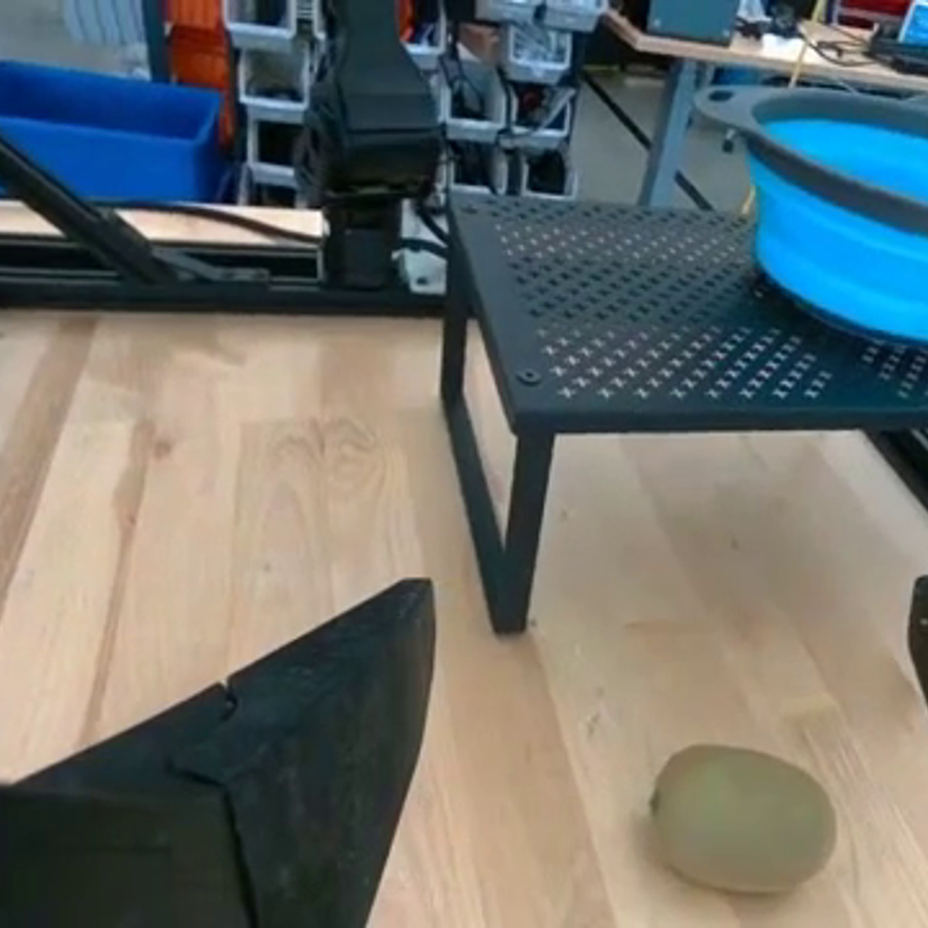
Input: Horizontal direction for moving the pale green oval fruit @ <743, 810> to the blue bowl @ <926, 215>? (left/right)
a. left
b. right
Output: b
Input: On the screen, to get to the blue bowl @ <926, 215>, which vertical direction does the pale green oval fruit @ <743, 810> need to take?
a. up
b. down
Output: a
